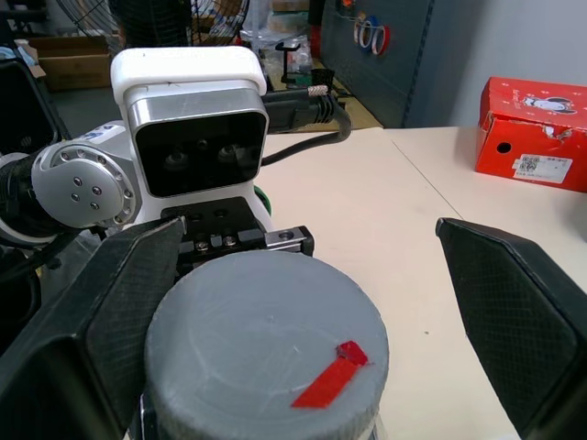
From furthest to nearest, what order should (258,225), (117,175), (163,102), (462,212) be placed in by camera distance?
(462,212) > (117,175) > (258,225) > (163,102)

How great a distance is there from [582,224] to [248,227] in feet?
1.585

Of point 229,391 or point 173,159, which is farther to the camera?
point 173,159

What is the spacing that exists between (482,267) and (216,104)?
0.086 m

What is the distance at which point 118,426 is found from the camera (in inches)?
2.29

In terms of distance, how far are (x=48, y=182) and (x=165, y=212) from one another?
0.398 feet

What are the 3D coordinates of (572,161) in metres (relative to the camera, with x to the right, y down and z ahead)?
(0.391, -0.075, 0.490)

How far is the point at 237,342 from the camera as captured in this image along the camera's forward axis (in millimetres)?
69

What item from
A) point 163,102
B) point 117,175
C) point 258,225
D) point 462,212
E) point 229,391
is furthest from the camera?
point 462,212

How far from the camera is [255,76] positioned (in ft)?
0.408

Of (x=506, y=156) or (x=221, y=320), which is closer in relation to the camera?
(x=221, y=320)

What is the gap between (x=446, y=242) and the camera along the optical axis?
0.312ft

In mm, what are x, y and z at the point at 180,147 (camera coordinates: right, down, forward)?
(-35, -23, 117)

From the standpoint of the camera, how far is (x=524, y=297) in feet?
0.211

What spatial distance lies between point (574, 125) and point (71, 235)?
603mm

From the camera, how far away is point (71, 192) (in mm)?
224

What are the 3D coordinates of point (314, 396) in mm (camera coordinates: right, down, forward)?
(4, 30, 60)

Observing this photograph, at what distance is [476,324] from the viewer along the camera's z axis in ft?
0.258

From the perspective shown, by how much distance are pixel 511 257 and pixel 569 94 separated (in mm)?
692

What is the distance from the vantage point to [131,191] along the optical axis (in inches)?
8.84

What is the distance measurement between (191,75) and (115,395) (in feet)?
0.307

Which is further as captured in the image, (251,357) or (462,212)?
(462,212)

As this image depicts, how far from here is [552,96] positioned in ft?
1.906
